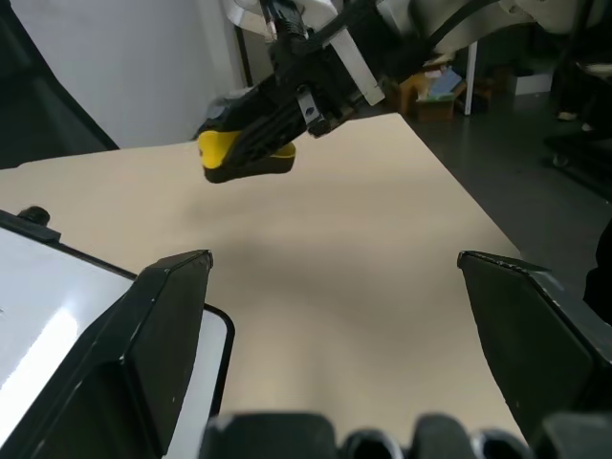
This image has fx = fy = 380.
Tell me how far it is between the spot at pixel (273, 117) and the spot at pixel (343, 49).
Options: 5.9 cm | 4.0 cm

5.9 cm

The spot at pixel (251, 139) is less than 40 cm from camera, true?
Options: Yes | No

Yes

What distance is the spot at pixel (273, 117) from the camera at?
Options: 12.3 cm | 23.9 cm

23.9 cm

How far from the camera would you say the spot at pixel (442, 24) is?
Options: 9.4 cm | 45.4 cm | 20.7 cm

20.7 cm

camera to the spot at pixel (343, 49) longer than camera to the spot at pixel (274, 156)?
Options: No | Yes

No

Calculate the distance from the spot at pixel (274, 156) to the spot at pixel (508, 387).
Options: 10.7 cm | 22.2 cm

22.2 cm

